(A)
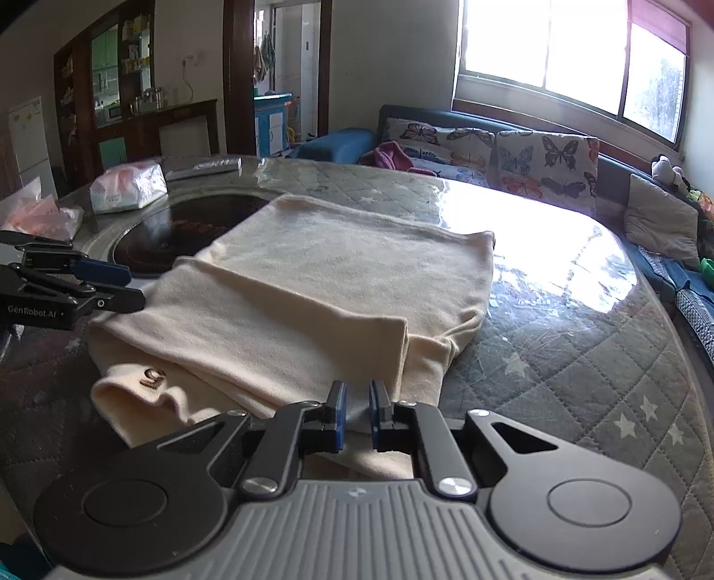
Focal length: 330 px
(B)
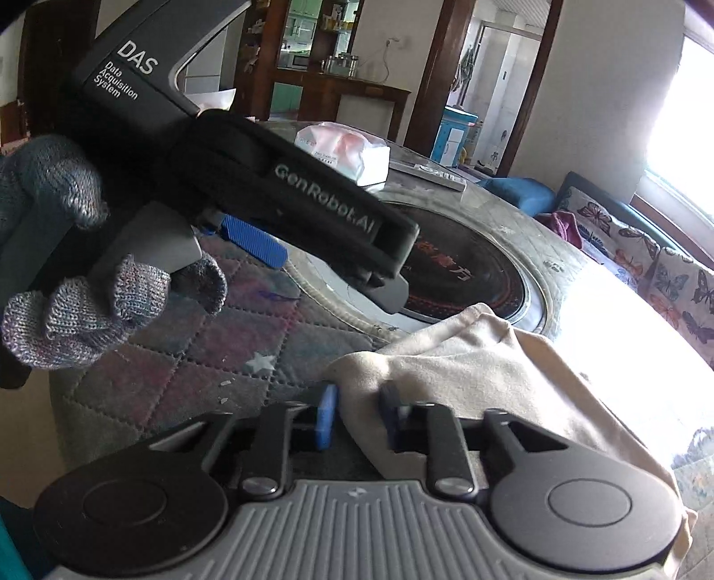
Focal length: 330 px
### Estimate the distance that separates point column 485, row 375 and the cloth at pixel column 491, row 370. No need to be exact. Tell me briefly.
I get 7 millimetres.

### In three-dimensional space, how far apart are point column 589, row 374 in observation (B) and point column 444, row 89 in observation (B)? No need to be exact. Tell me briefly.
approx 2563 millimetres

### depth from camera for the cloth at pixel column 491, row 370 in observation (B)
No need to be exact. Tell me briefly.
The cloth at pixel column 491, row 370 in observation (B) sits about 163 millimetres away.

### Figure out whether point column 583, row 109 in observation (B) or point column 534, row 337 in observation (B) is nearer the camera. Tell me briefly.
Point column 534, row 337 in observation (B) is in front.

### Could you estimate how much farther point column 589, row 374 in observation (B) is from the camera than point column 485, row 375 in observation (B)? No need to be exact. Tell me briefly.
By about 75 millimetres.

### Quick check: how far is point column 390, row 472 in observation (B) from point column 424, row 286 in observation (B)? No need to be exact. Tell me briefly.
Around 184 millimetres, point to point.

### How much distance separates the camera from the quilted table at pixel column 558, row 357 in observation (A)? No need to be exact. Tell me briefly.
I'd estimate 218 millimetres.

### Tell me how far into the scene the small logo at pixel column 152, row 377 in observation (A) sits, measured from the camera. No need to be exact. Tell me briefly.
The depth is 163 millimetres.

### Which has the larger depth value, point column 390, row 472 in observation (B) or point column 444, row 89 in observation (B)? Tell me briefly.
Point column 444, row 89 in observation (B) is the farther one.

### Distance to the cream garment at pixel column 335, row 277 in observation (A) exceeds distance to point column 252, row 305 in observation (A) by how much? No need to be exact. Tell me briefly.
Looks like 54 millimetres.

